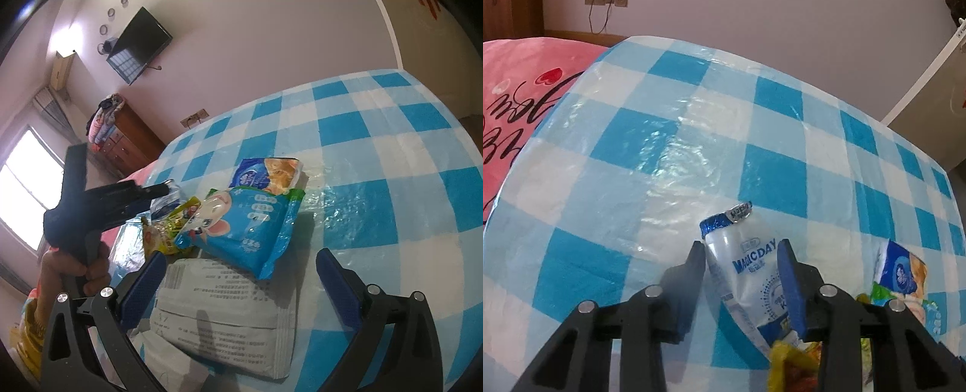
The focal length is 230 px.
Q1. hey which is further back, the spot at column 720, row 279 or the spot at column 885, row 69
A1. The spot at column 885, row 69.

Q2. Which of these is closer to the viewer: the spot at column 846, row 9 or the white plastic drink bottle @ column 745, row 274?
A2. The white plastic drink bottle @ column 745, row 274.

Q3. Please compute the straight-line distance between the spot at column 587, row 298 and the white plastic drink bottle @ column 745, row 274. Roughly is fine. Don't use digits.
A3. Nine centimetres.

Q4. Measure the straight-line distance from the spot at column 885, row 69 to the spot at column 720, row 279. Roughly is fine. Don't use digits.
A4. One hundred forty-three centimetres.

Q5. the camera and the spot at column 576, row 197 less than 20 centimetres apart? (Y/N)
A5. Y.

